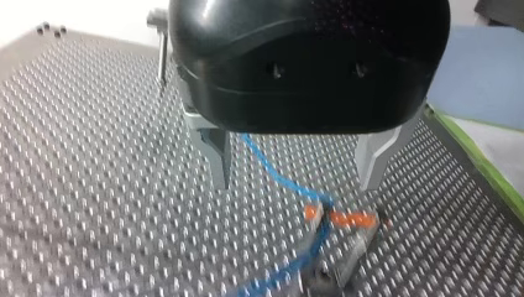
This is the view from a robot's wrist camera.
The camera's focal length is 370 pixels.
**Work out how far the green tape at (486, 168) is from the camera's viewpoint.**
Looks like 25.8 inches.

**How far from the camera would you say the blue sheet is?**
It's 43.5 inches away.

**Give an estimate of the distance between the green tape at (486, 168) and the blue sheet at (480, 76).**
Straight line: 22.5 inches.

